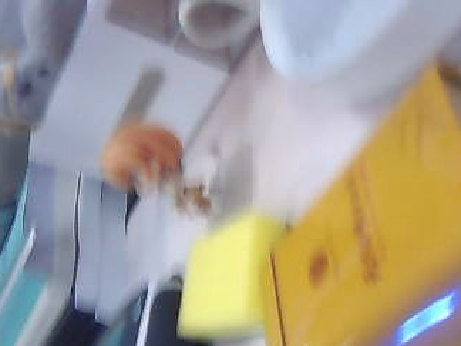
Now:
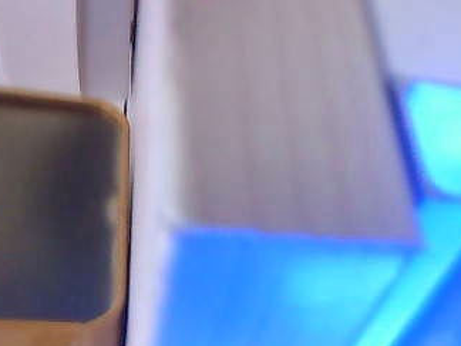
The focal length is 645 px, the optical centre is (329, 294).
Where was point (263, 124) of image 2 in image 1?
out of view
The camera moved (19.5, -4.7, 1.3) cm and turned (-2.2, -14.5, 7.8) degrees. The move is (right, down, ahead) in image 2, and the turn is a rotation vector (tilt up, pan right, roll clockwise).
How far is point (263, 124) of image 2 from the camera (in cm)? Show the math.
Match in image 1: out of view, so can't triangulate
Depth ≈ 6.7 cm
